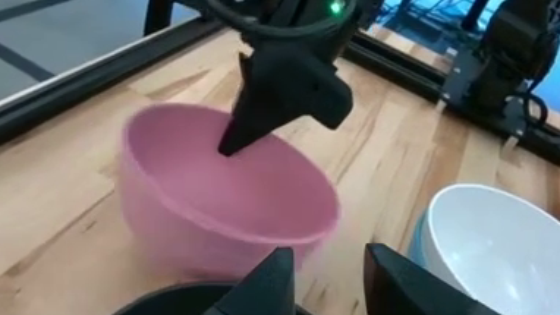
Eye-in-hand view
Q: Along the viewing direction, how far away is the surface at <62, 236>? Reply in plain English.
A: Its depth is about 33.5 centimeters.
Q: Tell me if the surface at <356, 284> is beyond 80 centimeters from the camera.
A: no
Q: Estimate the extra distance from the camera to the surface at <204, 169> compared with the surface at <318, 106>. Reply in plain English.
A: The surface at <204, 169> sits 9.0 centimeters further back.
Q: Looking at this photo, is the surface at <345, 135> or the surface at <94, 125> farther from where the picture was taken? Reply in plain English.
A: The surface at <345, 135> is the farther one.
Q: From the viewpoint of this shot, is the surface at <412, 207> under 20 centimeters away?
A: no
Q: Determine the distance from the surface at <62, 236> to the surface at <94, 125>. Reply in plain English.
A: Close to 13.2 centimeters.
Q: Say how far the surface at <345, 135> is from the surface at <356, 284>. Reply in plain English.
A: ~20.9 centimeters
